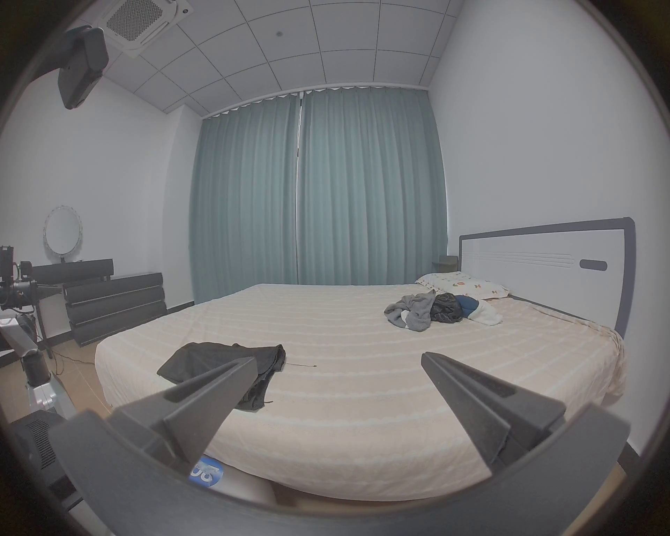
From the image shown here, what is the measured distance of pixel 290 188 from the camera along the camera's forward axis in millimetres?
1914

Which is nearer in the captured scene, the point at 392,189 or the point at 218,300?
the point at 218,300

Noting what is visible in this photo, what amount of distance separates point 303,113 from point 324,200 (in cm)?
121.5

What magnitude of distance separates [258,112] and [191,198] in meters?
1.523

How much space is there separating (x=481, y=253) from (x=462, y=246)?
0.294m

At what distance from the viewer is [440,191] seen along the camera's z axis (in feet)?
5.775

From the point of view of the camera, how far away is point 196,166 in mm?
2014

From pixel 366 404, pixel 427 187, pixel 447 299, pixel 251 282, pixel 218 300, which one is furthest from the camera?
pixel 251 282

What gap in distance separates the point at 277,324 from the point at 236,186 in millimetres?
2044

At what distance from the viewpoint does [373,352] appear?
51.5 centimetres

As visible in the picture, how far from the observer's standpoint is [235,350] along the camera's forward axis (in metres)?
0.477

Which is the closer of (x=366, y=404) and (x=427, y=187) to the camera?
(x=366, y=404)

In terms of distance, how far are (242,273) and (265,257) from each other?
1.235ft

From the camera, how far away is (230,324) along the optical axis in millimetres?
697

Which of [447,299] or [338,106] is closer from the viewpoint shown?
[447,299]

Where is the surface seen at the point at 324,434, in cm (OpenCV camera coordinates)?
(-1.8, 28.3, 24.3)

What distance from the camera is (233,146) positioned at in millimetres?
1939

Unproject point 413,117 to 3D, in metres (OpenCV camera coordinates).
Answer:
(0.958, -1.846, 1.691)

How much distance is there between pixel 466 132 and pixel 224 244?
9.537 feet

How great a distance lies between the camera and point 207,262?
210.4cm

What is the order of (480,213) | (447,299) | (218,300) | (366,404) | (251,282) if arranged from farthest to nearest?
1. (251,282)
2. (480,213)
3. (218,300)
4. (447,299)
5. (366,404)

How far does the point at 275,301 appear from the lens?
110.4 centimetres

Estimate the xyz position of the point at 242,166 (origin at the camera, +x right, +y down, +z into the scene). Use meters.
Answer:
(-1.177, -1.293, 1.950)
